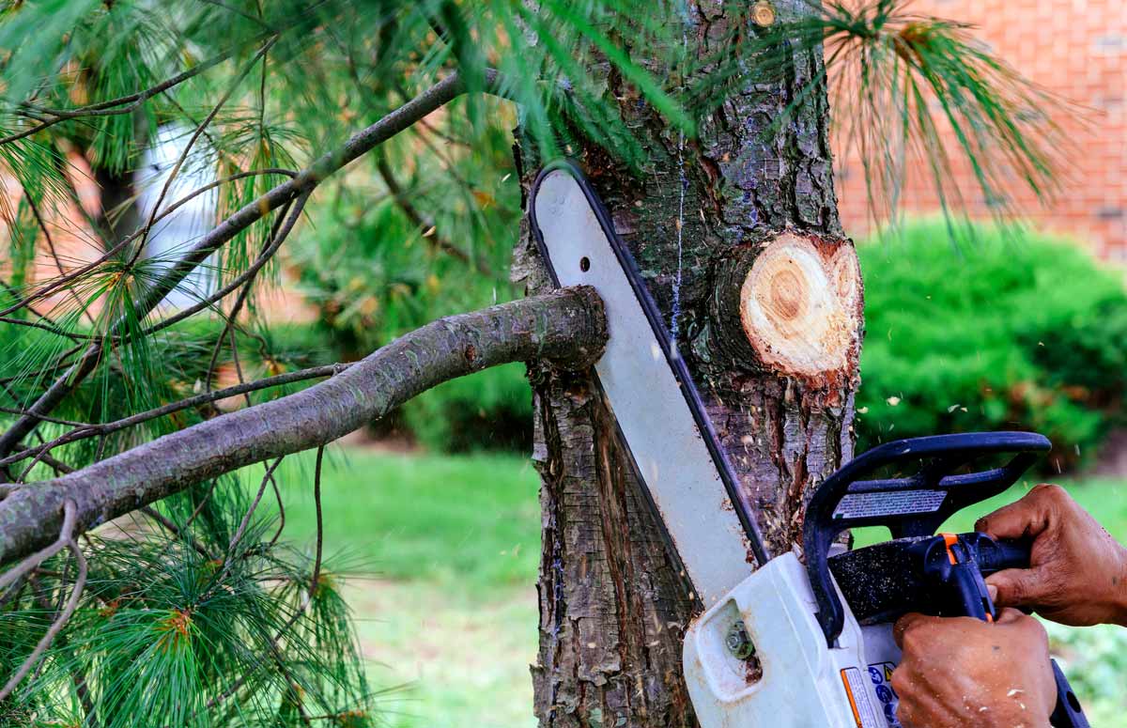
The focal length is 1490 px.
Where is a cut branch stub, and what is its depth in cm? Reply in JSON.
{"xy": [798, 306], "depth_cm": 105.7}
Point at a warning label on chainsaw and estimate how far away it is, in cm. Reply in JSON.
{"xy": [888, 503], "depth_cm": 100.2}
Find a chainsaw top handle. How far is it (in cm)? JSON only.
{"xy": [906, 497], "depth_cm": 100.6}
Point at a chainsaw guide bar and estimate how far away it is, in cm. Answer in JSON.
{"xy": [650, 391], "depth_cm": 105.6}
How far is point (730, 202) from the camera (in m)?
1.073
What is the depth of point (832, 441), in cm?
110.8
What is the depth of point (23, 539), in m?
0.785
